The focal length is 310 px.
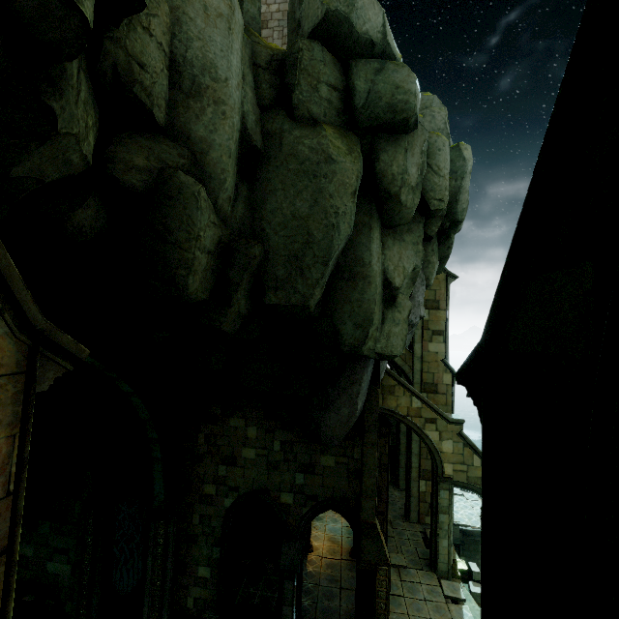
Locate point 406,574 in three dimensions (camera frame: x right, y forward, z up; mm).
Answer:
(4708, 14992, -12814)

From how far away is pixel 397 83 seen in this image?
8.89 meters

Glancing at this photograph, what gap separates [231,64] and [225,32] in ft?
2.18

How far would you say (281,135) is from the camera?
8461mm

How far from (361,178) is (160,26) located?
5.72 metres

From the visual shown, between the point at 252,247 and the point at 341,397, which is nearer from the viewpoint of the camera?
the point at 252,247

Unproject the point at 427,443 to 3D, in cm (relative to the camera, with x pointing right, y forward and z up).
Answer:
(597, 1559, -675)

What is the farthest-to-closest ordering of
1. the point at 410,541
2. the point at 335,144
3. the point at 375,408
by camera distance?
the point at 410,541 → the point at 375,408 → the point at 335,144

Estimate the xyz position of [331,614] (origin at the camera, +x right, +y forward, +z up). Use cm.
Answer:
(89, 1270, -1252)

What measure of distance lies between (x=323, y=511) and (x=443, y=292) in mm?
14508

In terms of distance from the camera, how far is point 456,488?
24016 mm

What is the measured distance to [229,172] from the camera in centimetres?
753

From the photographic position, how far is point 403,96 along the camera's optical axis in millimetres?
8797

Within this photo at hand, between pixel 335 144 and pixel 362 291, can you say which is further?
pixel 362 291

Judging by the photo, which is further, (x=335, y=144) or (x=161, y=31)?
(x=335, y=144)

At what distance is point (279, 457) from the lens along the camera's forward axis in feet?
41.1

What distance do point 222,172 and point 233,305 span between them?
3231 millimetres

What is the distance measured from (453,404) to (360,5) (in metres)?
19.7

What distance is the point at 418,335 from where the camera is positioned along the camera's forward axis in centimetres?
2002

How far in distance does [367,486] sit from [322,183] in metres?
11.0

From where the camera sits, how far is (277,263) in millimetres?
8922

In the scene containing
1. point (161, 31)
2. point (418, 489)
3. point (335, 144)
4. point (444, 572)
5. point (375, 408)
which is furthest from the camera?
point (418, 489)

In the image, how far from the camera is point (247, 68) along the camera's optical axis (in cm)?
809
